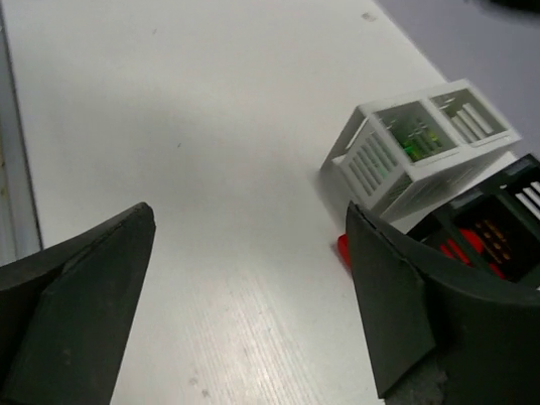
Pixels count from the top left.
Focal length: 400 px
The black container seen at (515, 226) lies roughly 36.6 centimeters from the fingertips.
